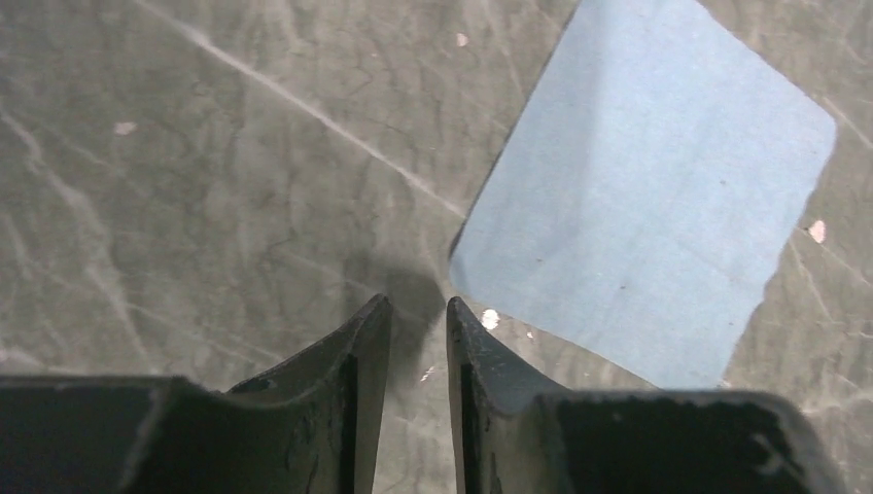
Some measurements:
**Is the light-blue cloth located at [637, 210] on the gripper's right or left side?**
right

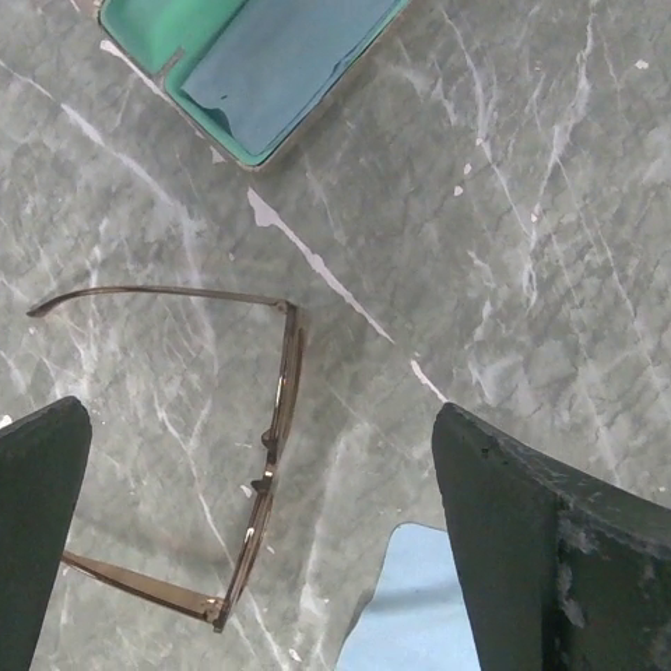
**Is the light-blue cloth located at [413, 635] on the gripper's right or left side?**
right

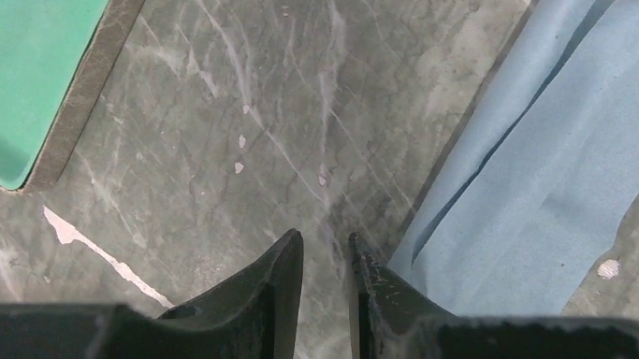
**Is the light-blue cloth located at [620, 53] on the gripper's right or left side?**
right

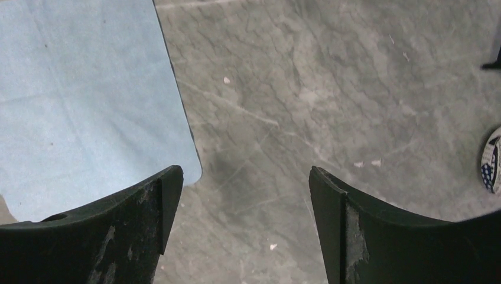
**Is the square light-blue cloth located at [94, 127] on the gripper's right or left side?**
left

